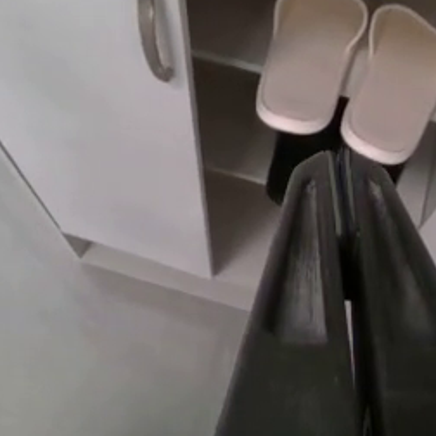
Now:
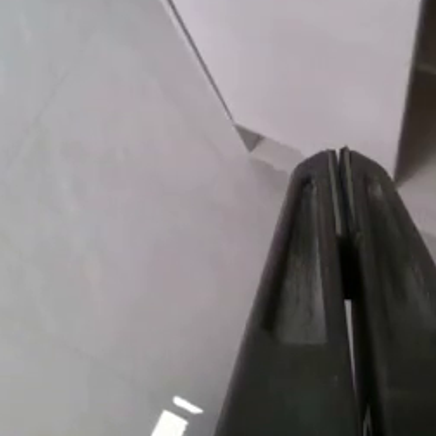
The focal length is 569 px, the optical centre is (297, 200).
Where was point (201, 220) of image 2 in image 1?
[34, 330]
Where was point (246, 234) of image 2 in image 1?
[82, 337]
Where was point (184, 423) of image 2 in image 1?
out of view
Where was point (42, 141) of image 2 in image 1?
out of view
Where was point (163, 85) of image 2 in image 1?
out of view
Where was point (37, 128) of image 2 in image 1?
out of view
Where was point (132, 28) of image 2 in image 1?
out of view
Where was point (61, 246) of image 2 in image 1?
out of view
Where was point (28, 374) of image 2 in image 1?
out of view
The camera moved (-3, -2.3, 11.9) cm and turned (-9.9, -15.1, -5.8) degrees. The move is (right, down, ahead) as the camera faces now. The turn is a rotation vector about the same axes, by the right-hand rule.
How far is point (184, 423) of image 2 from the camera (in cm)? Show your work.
Match in image 1: out of view, so can't triangulate
Depth by eye ≈ 92.2 cm
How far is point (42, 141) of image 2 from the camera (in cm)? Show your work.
Match in image 1: out of view, so can't triangulate
Depth by eye ≈ 112.4 cm
